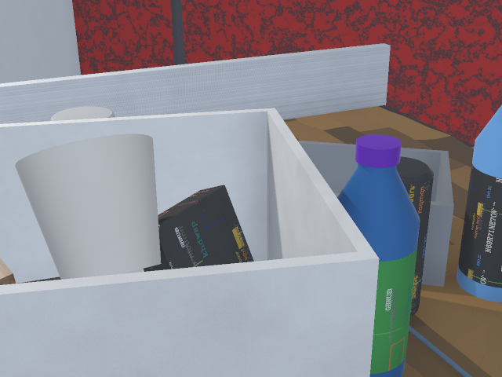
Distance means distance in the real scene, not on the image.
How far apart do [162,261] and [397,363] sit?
189mm

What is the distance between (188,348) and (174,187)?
253 mm

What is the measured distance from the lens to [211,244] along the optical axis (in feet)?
1.555

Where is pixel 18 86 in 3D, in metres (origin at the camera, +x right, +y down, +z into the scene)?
(-0.326, -0.142, 0.899)

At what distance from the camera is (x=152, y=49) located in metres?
3.914

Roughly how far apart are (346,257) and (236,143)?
250mm

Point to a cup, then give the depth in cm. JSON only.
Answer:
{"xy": [96, 204], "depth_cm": 37.9}

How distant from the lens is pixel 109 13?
396.0cm

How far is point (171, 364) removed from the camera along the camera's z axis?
0.318m

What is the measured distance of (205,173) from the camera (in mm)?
553

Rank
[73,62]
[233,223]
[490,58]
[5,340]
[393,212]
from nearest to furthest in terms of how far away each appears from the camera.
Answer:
[5,340] < [393,212] < [233,223] < [490,58] < [73,62]

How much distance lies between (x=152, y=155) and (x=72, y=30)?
156.03 inches

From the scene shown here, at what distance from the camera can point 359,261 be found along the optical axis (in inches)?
12.29

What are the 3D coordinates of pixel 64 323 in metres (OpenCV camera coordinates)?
(-0.087, 0.063, 0.299)

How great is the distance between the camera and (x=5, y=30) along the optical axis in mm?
3622

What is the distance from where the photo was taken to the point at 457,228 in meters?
0.708

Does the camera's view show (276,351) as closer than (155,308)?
No

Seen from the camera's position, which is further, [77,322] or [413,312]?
[413,312]
